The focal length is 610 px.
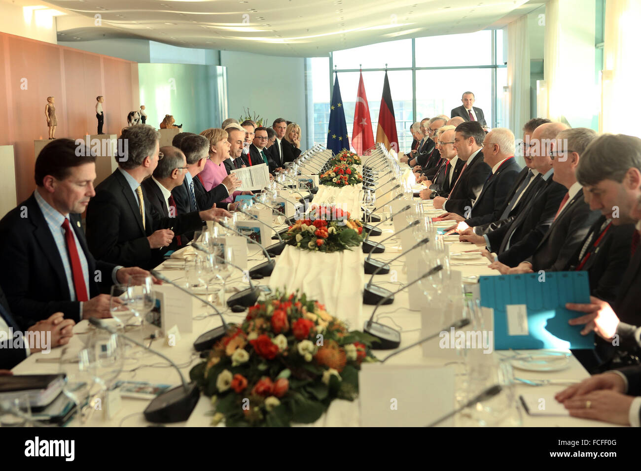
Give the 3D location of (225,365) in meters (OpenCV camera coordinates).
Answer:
(-0.24, 0.33, 1.57)

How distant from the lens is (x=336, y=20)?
11562mm

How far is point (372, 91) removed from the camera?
55.5 feet

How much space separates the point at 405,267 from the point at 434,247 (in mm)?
550

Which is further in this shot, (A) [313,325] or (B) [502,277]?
(B) [502,277]

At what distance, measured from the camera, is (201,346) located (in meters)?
1.93

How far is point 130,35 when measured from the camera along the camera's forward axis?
1416cm

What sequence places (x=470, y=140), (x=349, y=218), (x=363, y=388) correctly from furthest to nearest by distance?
(x=470, y=140)
(x=349, y=218)
(x=363, y=388)

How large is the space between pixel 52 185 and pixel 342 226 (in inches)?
66.5

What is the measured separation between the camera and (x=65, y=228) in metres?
2.58

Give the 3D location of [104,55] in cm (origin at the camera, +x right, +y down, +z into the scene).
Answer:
(-461, -384, 1309)

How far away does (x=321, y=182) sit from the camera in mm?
7129

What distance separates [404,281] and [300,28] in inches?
409

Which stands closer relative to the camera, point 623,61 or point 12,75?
point 623,61

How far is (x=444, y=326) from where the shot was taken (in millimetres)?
1716

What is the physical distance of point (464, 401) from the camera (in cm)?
143

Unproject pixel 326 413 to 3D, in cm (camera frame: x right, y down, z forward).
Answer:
(1, 43, 148)

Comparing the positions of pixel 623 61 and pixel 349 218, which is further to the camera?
pixel 623 61

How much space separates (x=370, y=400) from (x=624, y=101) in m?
7.78

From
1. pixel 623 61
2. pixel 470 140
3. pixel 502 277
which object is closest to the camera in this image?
pixel 502 277

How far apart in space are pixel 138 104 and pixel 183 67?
1428 mm

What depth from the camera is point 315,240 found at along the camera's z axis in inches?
136

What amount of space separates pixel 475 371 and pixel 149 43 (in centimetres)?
1491
